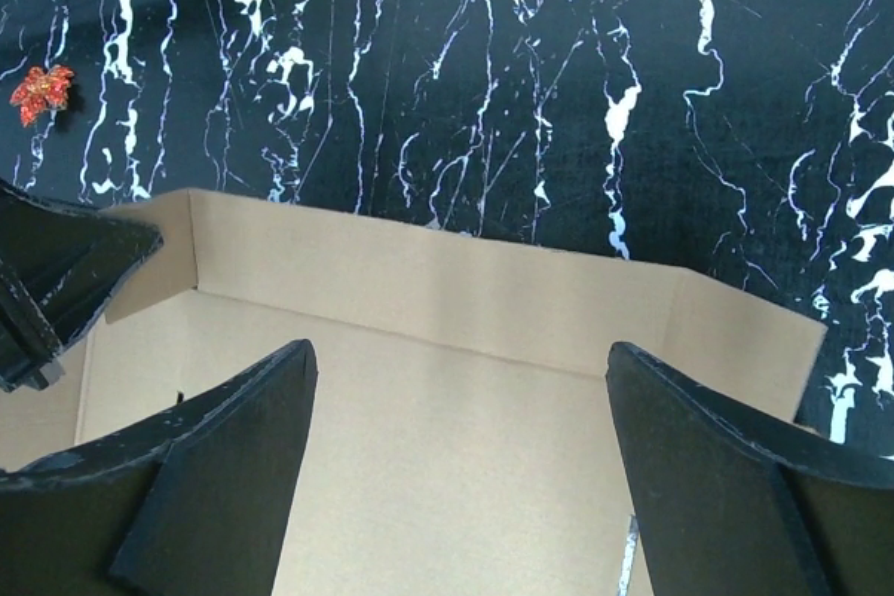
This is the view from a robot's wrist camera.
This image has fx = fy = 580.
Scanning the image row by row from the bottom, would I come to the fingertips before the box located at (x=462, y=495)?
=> no
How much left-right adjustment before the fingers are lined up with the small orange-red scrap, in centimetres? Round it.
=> 28 cm to the left
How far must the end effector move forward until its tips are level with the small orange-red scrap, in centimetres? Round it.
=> 26 cm
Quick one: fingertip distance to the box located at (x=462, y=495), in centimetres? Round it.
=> 17 cm
